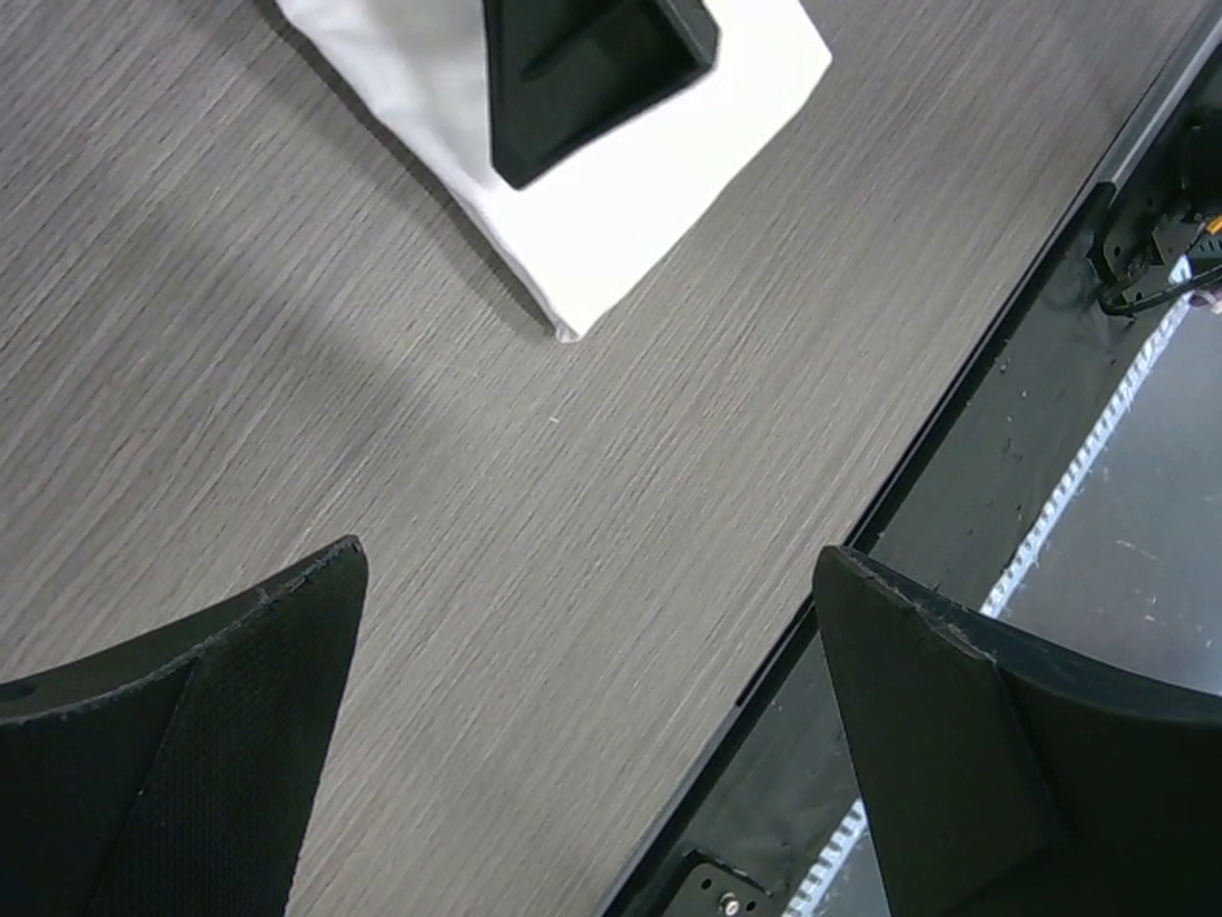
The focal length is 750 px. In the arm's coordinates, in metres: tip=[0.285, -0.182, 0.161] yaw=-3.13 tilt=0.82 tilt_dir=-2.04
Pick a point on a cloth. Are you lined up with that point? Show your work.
Cloth: at (587, 228)
Where the gripper would land, going straight down: (422, 450)
Error right in the picture ~ 0.059 m
Error up in the picture ~ 0.080 m
Picture right, in the arm's axes = (cos(yaw), sin(yaw)) = (cos(-3.13), sin(-3.13)) = (-1.000, -0.012)
Picture up, in the arm's axes = (-sin(yaw), cos(yaw)) = (0.012, -1.000)
Move = error right * picture right + error up * picture up = 0.059 * (-1.000, -0.012) + 0.080 * (0.012, -1.000) = (-0.058, -0.081) m
Goal = tip + move = (0.285, -0.182) + (-0.058, -0.081) = (0.227, -0.263) m
Length of the move = sqrt((-0.058)**2 + (-0.081)**2) = 0.100 m
Lined up (within 0.02 m)? 0.100 >= 0.02, so no
